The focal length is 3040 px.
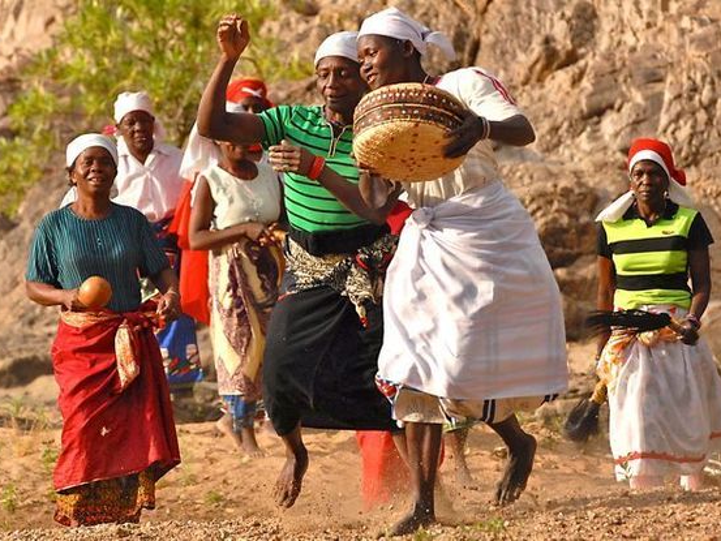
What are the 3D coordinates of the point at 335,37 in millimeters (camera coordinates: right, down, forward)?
(-105, -994, 12961)

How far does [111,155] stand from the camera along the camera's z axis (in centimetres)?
1489

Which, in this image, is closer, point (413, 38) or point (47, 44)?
point (413, 38)

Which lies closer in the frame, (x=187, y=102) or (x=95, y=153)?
(x=95, y=153)

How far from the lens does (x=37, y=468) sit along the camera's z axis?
18.4m

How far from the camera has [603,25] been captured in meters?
26.4

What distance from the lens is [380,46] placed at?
480 inches

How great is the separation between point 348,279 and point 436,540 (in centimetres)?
238

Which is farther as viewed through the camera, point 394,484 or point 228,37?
point 394,484

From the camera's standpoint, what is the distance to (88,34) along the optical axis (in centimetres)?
2967

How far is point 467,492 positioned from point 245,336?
2830 millimetres

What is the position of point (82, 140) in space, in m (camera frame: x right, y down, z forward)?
(-1.35, -0.64, 14.85)

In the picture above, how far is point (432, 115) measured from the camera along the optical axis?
1114 cm

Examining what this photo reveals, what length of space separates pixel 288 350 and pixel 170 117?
16.0 meters

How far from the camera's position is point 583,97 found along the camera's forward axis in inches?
1012

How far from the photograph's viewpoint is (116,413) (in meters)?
14.6

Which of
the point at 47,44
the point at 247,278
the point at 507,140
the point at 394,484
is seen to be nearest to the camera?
the point at 507,140

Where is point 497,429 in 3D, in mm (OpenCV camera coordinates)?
(576, 670, 12810)

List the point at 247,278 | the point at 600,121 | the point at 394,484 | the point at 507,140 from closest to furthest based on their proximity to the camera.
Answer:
the point at 507,140 < the point at 394,484 < the point at 247,278 < the point at 600,121

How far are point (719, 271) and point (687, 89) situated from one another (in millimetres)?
1890

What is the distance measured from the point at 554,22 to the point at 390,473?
516 inches

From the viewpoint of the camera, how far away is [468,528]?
11.3m

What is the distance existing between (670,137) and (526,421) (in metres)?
5.08
